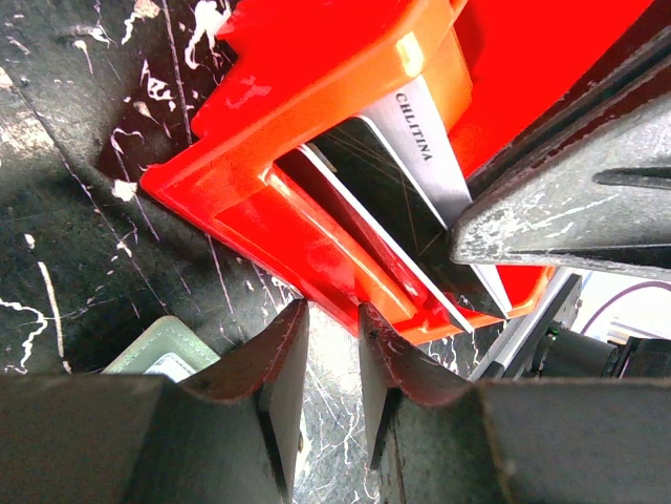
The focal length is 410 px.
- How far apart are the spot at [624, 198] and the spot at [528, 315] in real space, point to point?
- 34.4 centimeters.
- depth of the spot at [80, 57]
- 10.1 centimeters.
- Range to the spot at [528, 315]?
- 40.1 centimeters.
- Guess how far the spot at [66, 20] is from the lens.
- 9.7 centimeters.
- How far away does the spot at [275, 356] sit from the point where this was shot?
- 9.1 centimeters.
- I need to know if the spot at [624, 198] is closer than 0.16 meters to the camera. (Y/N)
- Y.
